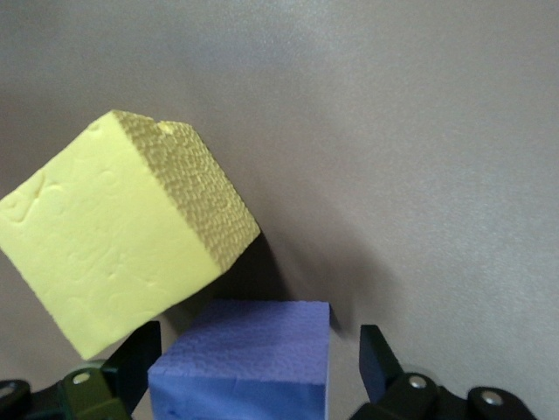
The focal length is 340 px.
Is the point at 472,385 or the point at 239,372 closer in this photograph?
the point at 239,372

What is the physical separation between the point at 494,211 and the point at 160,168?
5.21 inches

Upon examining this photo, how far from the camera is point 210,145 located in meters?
0.15

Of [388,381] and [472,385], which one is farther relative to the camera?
[472,385]

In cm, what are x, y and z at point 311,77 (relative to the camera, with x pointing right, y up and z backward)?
(1.2, 5.7, -14.2)

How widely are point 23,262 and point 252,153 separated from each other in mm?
93

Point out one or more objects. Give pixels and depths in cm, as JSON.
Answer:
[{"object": "purple block", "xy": [244, 350], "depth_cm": 12.2}, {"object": "tilted yellow block", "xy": [123, 237], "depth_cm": 10.1}]

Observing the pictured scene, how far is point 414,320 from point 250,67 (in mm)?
134

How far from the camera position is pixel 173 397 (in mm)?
112

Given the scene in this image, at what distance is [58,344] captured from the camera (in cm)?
18.7

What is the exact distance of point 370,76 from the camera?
139 mm

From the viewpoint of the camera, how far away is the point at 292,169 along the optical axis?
0.15 metres

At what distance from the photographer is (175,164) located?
0.12 metres

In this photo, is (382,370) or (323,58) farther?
(323,58)

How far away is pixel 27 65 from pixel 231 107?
103 millimetres

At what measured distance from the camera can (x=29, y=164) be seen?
170 millimetres

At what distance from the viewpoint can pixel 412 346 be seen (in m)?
0.16

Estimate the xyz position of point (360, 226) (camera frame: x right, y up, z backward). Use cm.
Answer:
(3.5, -0.6, -15.0)
